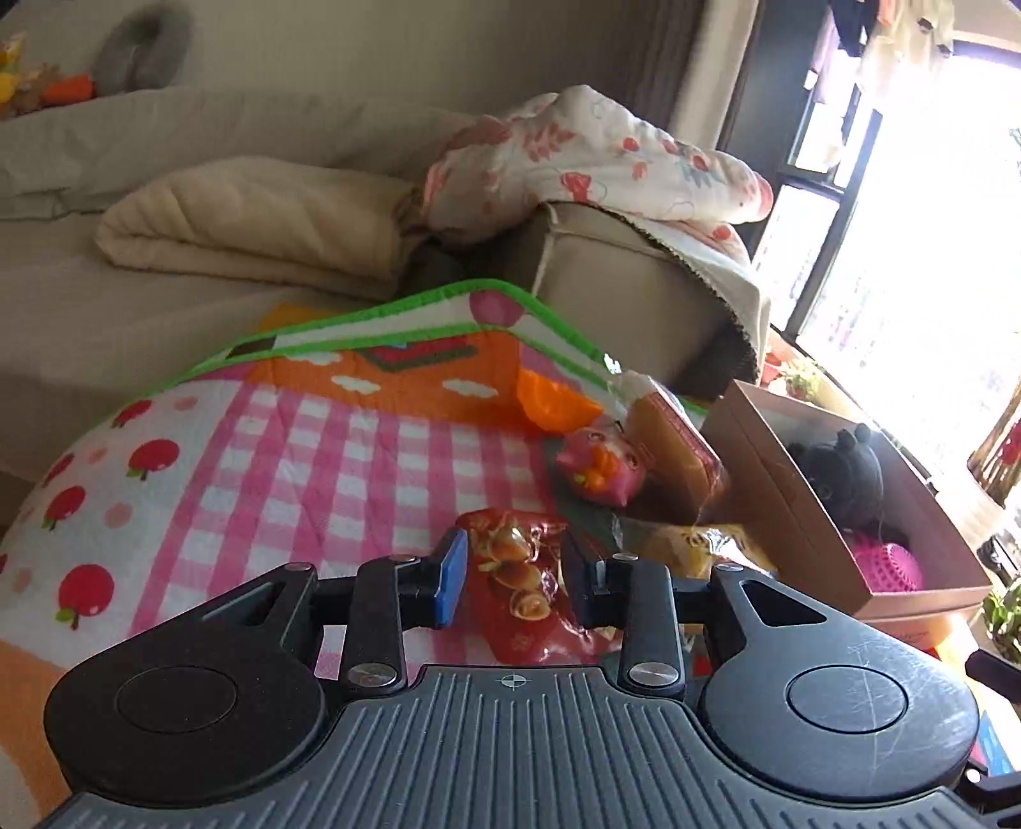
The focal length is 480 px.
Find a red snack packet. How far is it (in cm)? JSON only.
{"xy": [527, 587], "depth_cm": 18.9}
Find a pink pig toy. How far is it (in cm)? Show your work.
Position in the image: (600, 469)
Edges: (558, 452), (644, 481)
Span in the image = √((644 - 558)² + (481 - 452)²) = 91 px
Real span ≈ 5.0 cm
Distance = focal length × real span / span in the image = 480 × 5.0 / 91 = 26.4 cm
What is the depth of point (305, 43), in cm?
77.9
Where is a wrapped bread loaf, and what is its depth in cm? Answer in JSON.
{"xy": [680, 450], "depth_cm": 24.5}
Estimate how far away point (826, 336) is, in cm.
225.4
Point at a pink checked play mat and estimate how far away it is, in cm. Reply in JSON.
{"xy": [288, 460], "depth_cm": 22.5}
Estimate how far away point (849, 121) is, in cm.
176.5
